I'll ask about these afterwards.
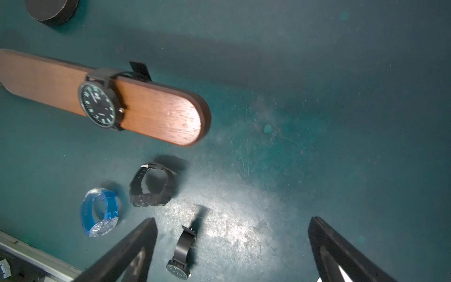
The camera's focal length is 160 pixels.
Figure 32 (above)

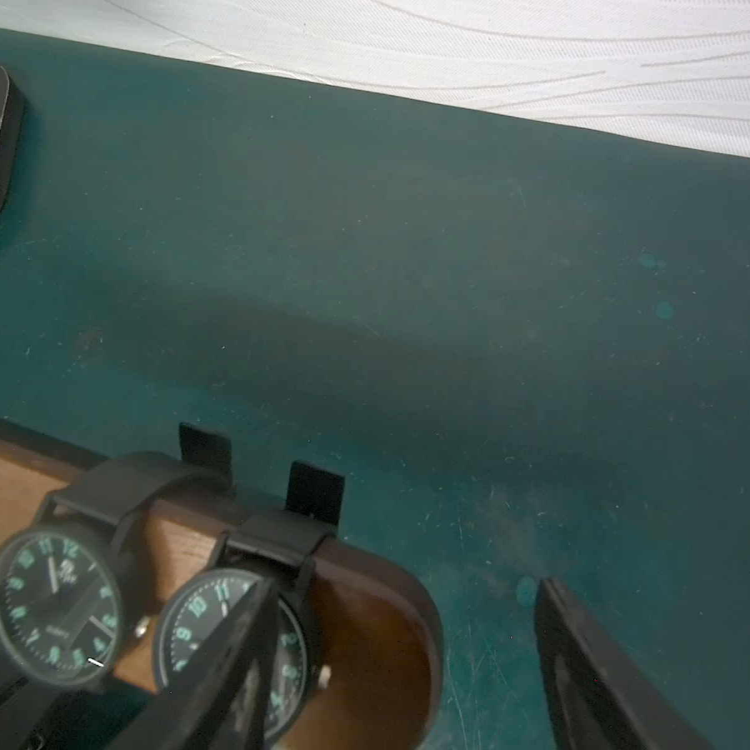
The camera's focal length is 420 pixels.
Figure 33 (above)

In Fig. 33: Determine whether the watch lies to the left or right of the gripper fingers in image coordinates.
Left.

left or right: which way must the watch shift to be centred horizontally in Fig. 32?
Right.

